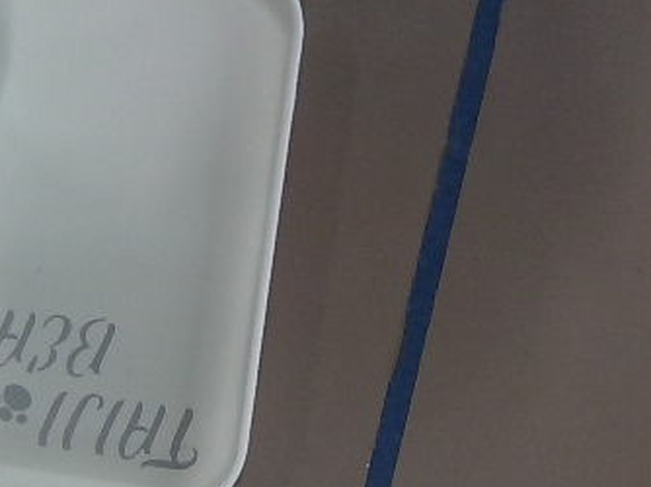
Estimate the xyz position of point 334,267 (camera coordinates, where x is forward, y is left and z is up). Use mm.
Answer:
(353, -3, -10)

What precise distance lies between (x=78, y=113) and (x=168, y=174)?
0.04 m

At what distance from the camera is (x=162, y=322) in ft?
1.15

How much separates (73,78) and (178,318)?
103mm

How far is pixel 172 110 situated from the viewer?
352mm

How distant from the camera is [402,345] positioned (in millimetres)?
353

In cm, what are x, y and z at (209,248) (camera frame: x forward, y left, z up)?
(35.1, 4.5, -0.2)

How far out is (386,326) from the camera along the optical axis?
1.158 feet

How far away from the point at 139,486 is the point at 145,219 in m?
0.10

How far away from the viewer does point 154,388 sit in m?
0.35

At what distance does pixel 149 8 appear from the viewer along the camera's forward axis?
0.35 meters

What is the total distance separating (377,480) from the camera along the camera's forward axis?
0.35 metres

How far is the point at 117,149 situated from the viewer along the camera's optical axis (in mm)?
351

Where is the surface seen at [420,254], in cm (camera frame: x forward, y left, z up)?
(35.4, -3.7, -0.4)

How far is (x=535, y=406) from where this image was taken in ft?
1.16

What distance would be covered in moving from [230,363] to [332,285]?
0.05 meters

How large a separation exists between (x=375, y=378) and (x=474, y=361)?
3.9 centimetres

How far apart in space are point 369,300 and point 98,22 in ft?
0.50
